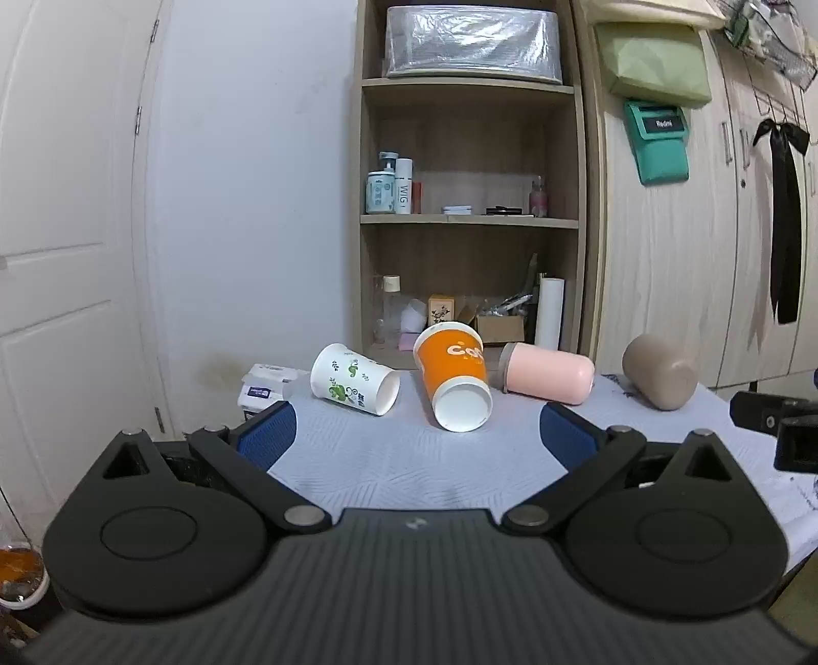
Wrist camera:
Figure out the length of the white paper cup at (345, 377). -> 10 cm
I'm wondering how far the pink cup at (529, 370) is from the white paper cup at (345, 377). -> 23 cm
With the gripper opened to 20 cm, will the orange cup at (447, 352) fit between the fingers? Return a boolean. -> true
Is the breadth of the white paper cup at (345, 377) smaller than 2.8 cm? Return a boolean. -> false
Is the pink cup at (529, 370)'s width under 8 cm? Return a boolean. -> true
Depth to the orange cup at (447, 352), please. -> 44 cm
